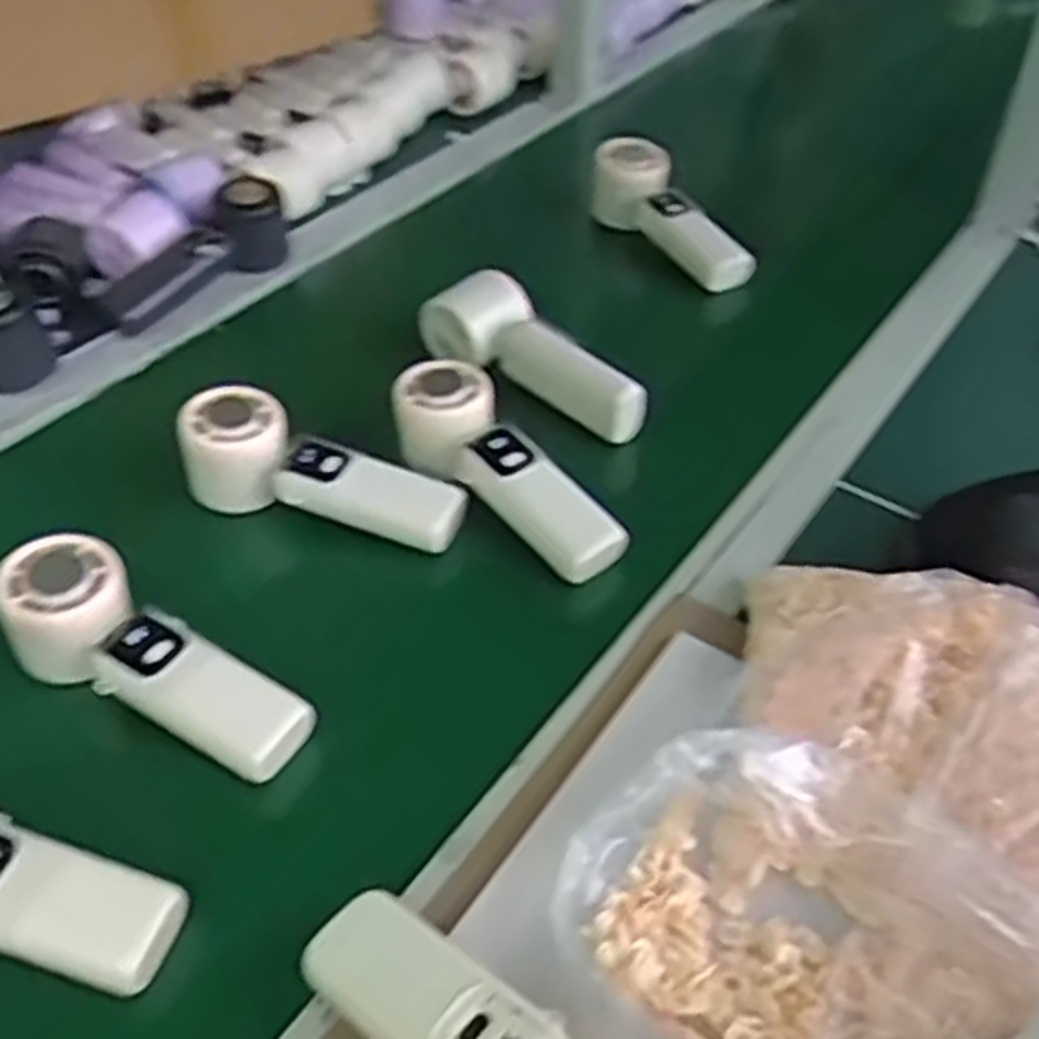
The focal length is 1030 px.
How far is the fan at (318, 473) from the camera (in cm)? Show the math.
Edges: (176, 440), (468, 495)
Real size ~ 17.2 cm
Size in the image = sqrt((468 - 176)**2 + (495 - 440)**2) = 297 px
Depth = focal length * real size / size in the image = 1030 * 17.2 / 297 = 59.6 cm
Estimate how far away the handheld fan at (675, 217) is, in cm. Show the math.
Edges: (593, 160), (756, 265)
Real size ~ 15.4 cm
Size in the image = sqrt((756 - 593)**2 + (265 - 160)**2) = 194 px
Depth = focal length * real size / size in the image = 1030 * 15.4 / 194 = 81.8 cm
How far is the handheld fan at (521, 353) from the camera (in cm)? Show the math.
Edges: (425, 302), (647, 411)
Real size ~ 16.2 cm
Size in the image = sqrt((647 - 425)**2 + (411 - 302)**2) = 247 px
Depth = focal length * real size / size in the image = 1030 * 16.2 / 247 = 67.6 cm
